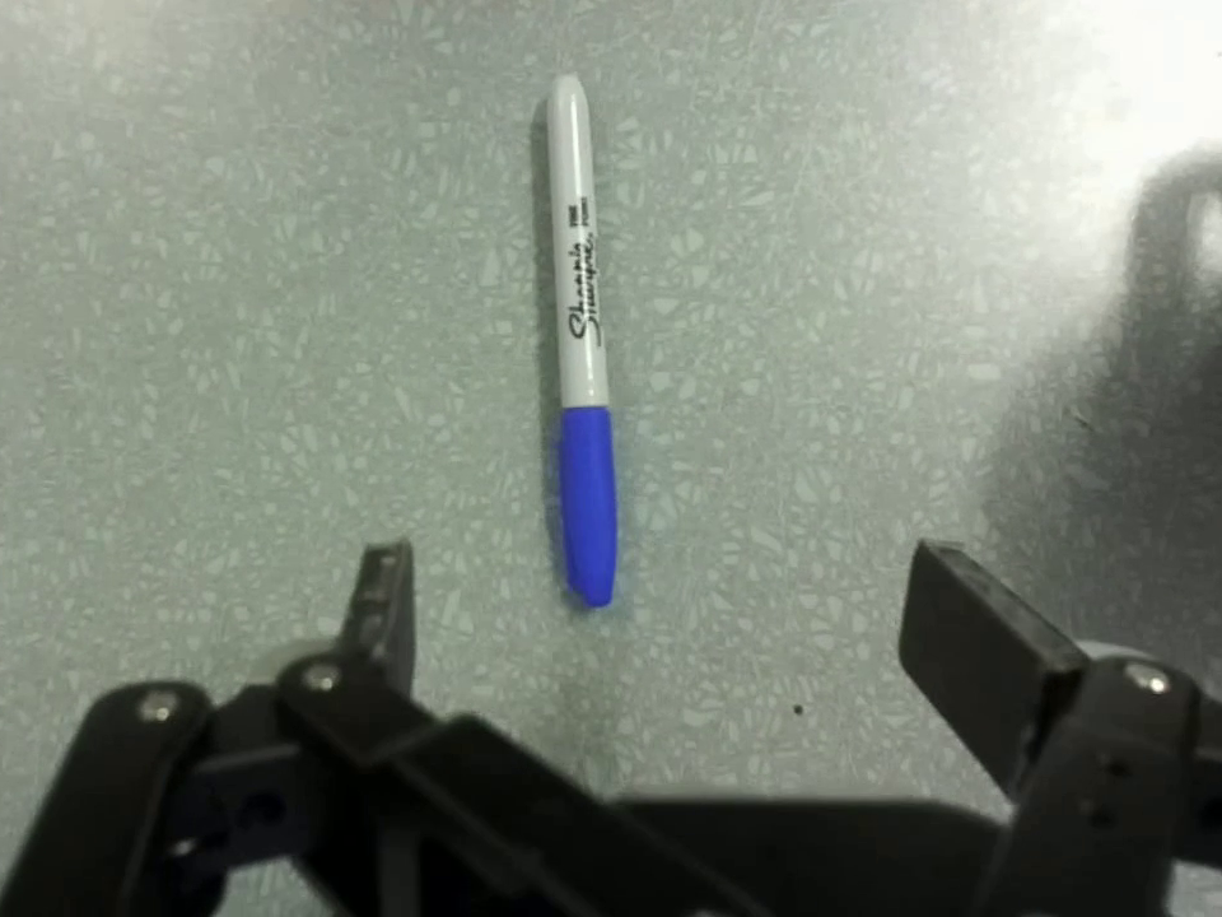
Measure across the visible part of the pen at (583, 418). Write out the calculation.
Real span ≈ 14.2 cm
Edges: (571, 75), (591, 608)
Span in the image = √((591 − 571)² + (608 − 75)²) = 533 px
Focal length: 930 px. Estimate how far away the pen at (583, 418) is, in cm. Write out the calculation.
Depth = focal length × real span ÷ span in the image = 930 × 14.2 ÷ 533 = 24.8 cm
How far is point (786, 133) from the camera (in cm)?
24.6
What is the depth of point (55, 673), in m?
0.277
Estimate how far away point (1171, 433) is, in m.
0.236
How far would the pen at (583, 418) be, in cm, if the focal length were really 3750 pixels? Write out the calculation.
Depth = focal length × real span ÷ span in the image = 3750 × 14.2 ÷ 533 = 99.9 cm
